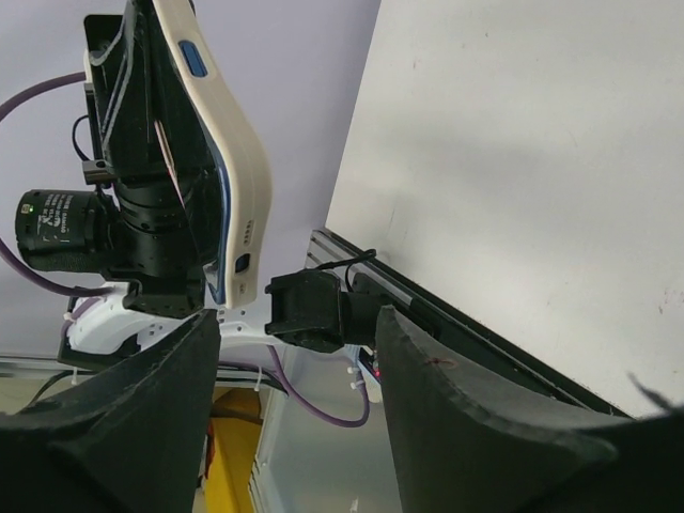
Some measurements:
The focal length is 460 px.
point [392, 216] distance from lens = 58.5 cm
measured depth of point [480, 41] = 48.4 cm
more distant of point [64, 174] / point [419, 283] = point [64, 174]
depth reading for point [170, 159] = 23.7 cm
